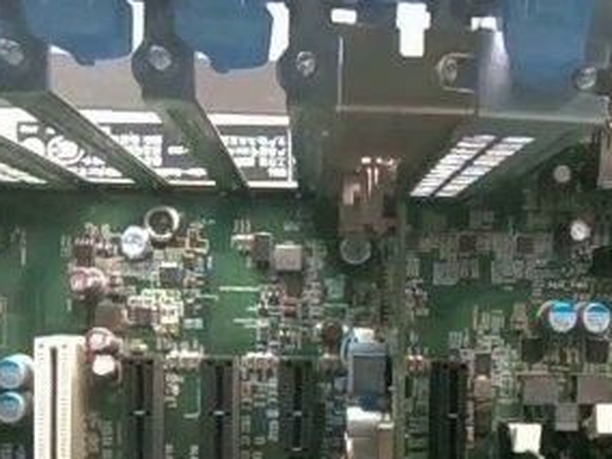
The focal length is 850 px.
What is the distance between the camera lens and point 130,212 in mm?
234

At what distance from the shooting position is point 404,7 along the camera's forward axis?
12.0 centimetres

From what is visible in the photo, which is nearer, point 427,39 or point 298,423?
point 427,39

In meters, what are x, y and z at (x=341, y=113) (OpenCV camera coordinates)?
(0.005, -0.017, 0.125)

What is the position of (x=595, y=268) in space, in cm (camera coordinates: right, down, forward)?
(8.0, 1.0, 22.9)

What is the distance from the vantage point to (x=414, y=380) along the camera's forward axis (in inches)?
8.94

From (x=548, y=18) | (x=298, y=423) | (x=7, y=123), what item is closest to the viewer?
(x=548, y=18)

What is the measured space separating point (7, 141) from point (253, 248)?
0.078m

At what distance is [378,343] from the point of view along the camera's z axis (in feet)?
0.581

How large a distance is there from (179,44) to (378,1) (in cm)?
2.8

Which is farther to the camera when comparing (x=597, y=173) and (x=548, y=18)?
(x=597, y=173)

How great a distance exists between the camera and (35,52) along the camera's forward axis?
0.410 ft

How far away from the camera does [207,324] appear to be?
0.230 m

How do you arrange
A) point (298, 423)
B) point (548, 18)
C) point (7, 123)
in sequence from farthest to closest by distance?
1. point (298, 423)
2. point (7, 123)
3. point (548, 18)

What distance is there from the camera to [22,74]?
0.413 ft

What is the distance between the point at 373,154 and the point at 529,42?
1.84 inches

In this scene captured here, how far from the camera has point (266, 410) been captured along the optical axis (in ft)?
0.748

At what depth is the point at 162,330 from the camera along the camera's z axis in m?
0.230

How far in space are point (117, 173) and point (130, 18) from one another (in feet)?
0.316

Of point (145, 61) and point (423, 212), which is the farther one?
point (423, 212)

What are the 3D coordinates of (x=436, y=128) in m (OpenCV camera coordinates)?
(0.020, -0.015, 0.132)

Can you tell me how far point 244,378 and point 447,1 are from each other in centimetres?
13.6

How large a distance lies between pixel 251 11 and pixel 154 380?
0.445 ft
